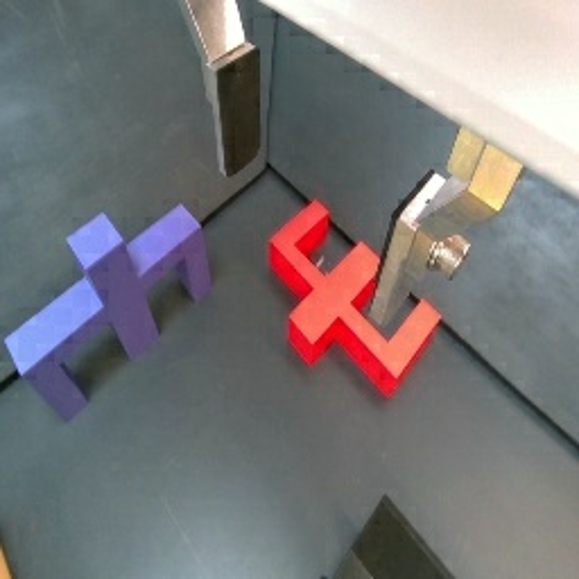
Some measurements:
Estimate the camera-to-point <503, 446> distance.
Roughly 290 mm

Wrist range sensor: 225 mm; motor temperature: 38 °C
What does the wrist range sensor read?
The wrist range sensor reads 225 mm.

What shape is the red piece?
It is a cross with two opposite arms ending in bends toward the same side.

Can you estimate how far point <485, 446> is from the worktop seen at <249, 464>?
Roughly 194 mm

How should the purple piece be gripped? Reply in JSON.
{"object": "purple piece", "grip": "pinch the middle bar across its sides", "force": "gentle", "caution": "keep it level so it does not tip"}

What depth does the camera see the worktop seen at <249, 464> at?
Roughly 282 mm

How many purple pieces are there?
There is one purple piece.

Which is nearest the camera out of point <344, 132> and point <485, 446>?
Point <485, 446>

